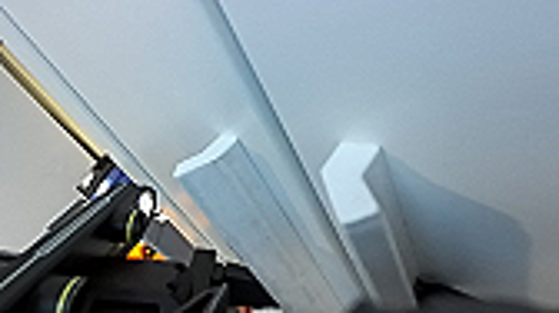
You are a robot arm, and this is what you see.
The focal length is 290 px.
distance from the surface at (104,108) to the surface at (44,188)? I need it in meters. Just the number. -> 1.869
Let me check the distance from the surface at (54,161) to the surface at (34,131). I need it in meters. Just the number. -> 0.198
What is the depth value of the surface at (390,144)? I need it in meters. Just the number. -> 0.084
Tell me the distance from the camera to the surface at (104,108). I need it in meters. Just the number. -> 0.277
